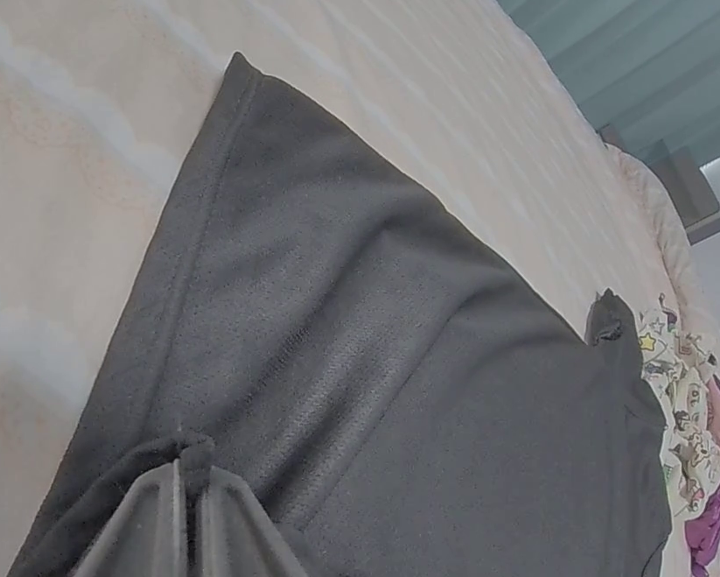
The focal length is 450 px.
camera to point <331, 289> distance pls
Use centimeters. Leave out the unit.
17.4
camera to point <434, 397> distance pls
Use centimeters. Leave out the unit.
21.1
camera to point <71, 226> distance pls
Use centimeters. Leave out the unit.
11.0
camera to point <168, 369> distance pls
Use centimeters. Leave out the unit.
11.6
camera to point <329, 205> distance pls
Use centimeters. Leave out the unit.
18.7
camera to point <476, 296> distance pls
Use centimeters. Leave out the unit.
26.5
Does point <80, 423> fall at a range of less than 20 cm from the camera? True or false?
True
